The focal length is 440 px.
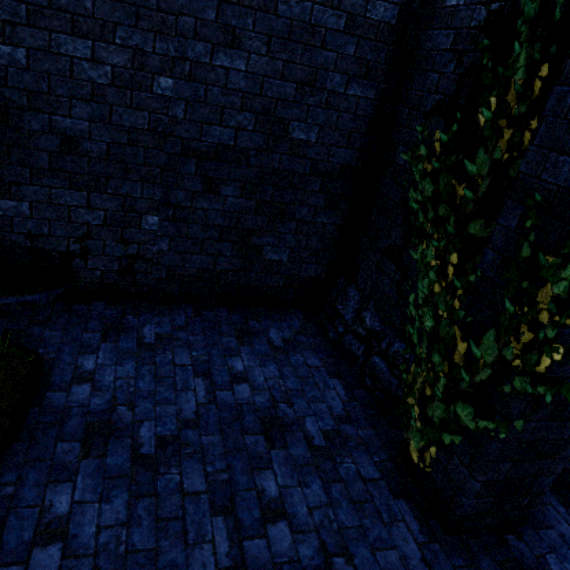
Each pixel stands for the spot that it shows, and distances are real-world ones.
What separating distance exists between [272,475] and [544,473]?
6.75 ft

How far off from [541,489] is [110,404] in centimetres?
358

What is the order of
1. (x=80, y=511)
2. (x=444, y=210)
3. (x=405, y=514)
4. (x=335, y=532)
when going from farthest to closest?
(x=444, y=210) > (x=405, y=514) > (x=335, y=532) > (x=80, y=511)

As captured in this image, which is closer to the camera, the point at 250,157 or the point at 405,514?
the point at 405,514

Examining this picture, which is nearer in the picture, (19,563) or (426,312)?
(19,563)

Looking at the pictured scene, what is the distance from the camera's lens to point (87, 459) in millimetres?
3365

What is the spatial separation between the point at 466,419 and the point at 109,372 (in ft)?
10.4

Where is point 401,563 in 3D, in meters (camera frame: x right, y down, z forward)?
(0.82, 1.96, 3.22)

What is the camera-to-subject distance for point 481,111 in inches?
138

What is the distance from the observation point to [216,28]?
427cm

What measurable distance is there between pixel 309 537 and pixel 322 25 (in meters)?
4.71

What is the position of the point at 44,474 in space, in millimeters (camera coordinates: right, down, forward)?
(-1740, 1361, 3179)

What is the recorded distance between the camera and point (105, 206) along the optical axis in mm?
4811

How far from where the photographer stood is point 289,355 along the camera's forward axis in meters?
5.17

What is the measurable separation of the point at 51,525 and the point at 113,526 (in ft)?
1.27

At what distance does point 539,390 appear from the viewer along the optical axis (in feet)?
9.03

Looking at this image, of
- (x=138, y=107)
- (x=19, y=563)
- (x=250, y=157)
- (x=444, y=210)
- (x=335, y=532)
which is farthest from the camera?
(x=250, y=157)

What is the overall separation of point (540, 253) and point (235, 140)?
3323 millimetres

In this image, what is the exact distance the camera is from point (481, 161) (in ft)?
11.6

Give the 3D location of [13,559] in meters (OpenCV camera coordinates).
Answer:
(-1.64, 1.64, 2.66)

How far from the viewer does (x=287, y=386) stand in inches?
183

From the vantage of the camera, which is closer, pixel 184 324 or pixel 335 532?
pixel 335 532

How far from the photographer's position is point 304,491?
356 centimetres
